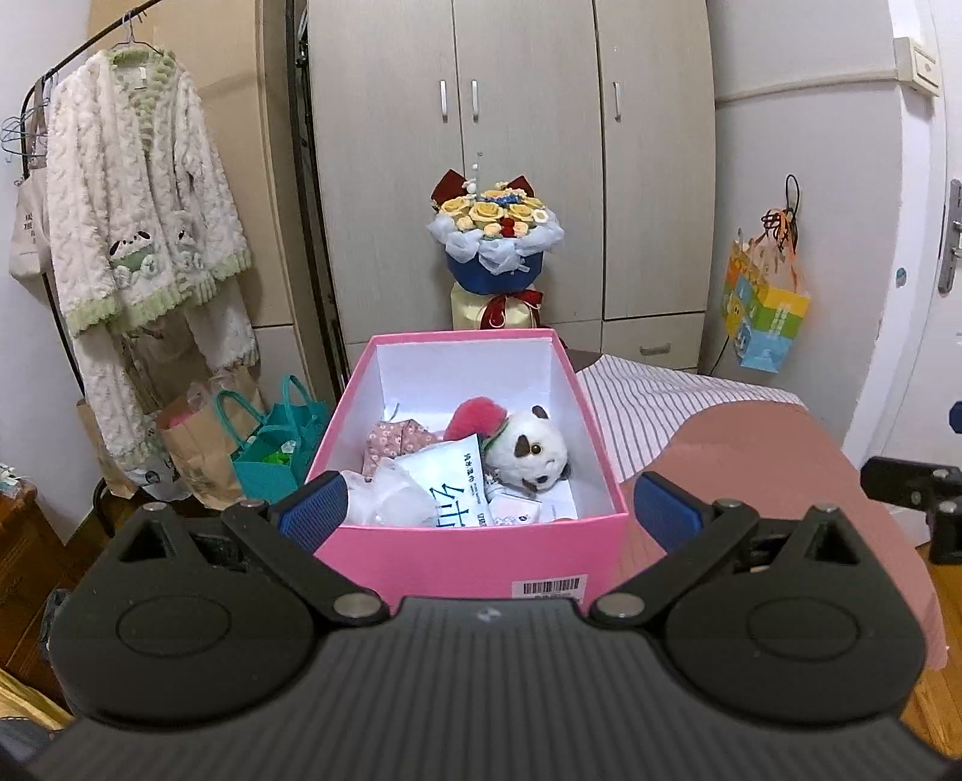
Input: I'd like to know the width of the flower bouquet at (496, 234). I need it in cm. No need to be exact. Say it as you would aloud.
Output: twenty-six centimetres
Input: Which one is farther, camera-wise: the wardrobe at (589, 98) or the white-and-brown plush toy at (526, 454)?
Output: the wardrobe
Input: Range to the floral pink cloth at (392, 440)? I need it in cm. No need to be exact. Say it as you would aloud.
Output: thirty-nine centimetres
